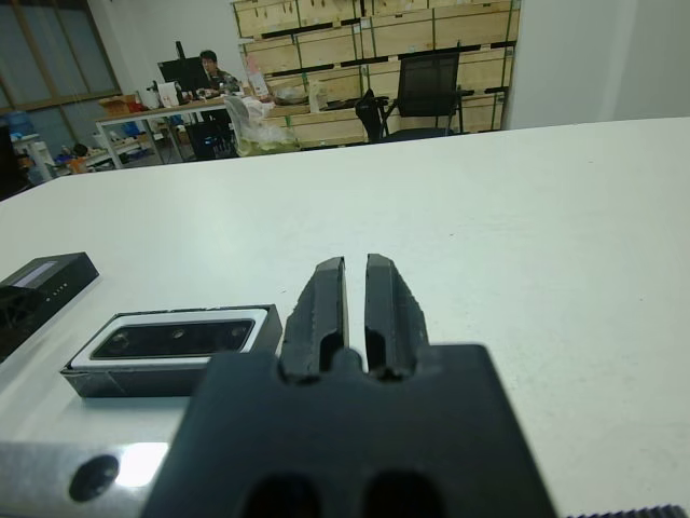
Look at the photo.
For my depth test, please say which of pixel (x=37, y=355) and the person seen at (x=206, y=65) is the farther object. the person seen at (x=206, y=65)
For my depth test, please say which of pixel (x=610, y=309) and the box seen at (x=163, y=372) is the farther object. pixel (x=610, y=309)
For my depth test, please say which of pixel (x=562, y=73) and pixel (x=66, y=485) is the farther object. pixel (x=562, y=73)
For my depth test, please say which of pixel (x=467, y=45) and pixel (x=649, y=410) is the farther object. pixel (x=467, y=45)
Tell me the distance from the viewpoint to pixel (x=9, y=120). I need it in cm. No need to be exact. 297 centimetres
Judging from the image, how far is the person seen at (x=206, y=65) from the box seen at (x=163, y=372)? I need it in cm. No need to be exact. 391 centimetres
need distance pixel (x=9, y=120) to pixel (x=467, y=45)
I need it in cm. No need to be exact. 425 centimetres
